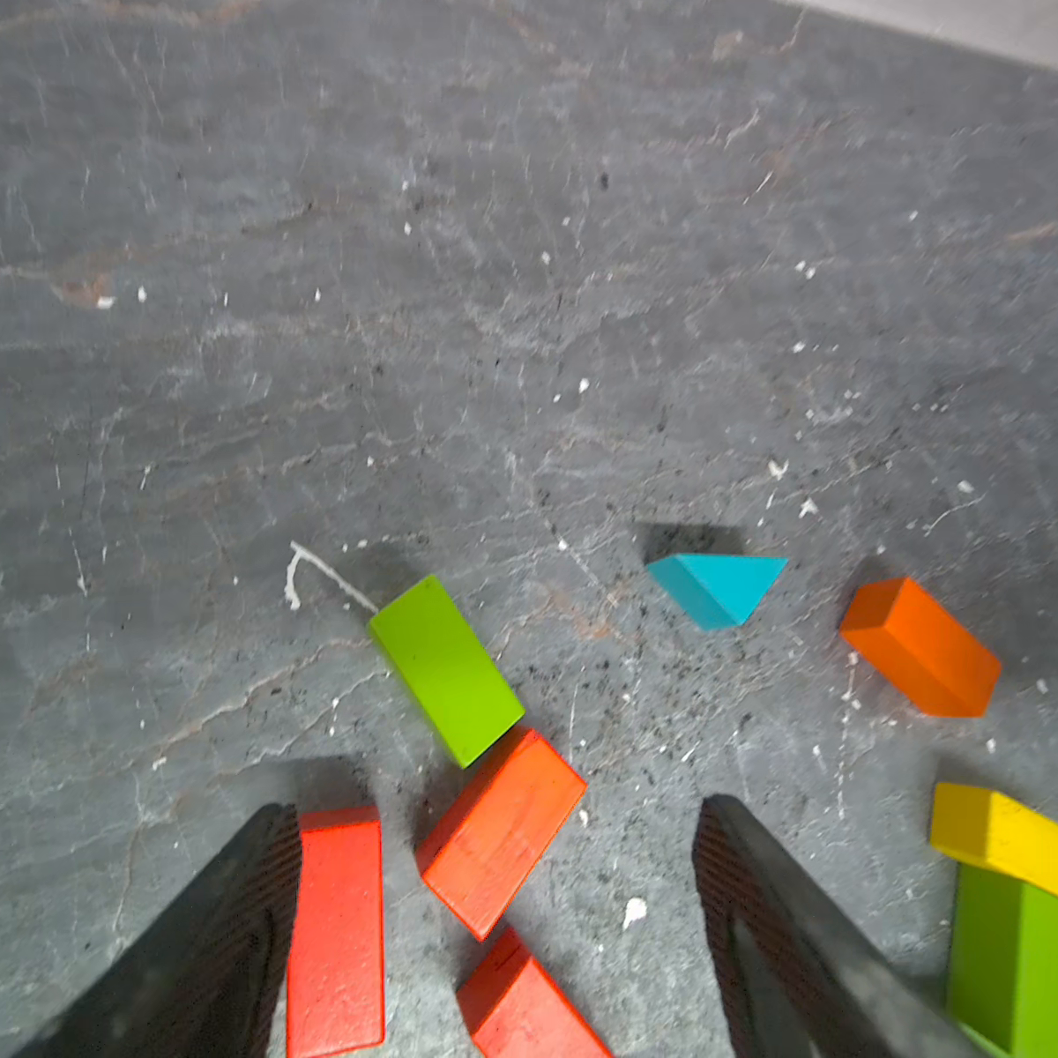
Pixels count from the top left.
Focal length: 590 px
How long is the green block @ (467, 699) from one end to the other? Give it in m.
At its longest, the green block @ (467, 699) measures roughly 0.059 metres.

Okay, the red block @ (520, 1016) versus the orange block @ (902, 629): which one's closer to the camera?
Checking the red block @ (520, 1016) against the orange block @ (902, 629), the one with less depth is the red block.

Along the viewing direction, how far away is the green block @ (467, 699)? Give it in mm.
The estimated depth of the green block @ (467, 699) from the camera is 215 millimetres.

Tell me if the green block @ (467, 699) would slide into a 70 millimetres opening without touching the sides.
yes

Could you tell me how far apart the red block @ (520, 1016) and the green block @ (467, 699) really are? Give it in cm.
Measured point to point, the red block @ (520, 1016) and the green block @ (467, 699) are 9.5 centimetres apart.

